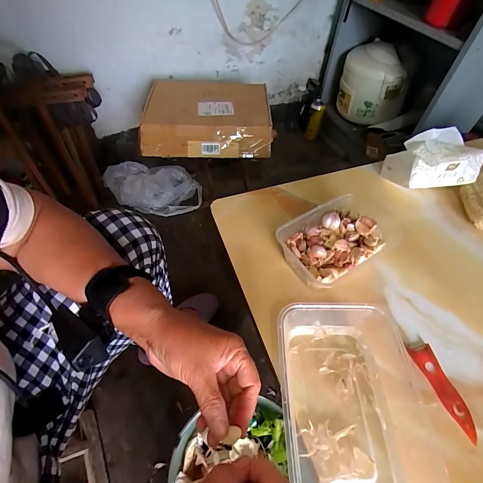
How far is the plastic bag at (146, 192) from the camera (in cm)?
97.4
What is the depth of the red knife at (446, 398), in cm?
34.5
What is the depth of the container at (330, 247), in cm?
43.2
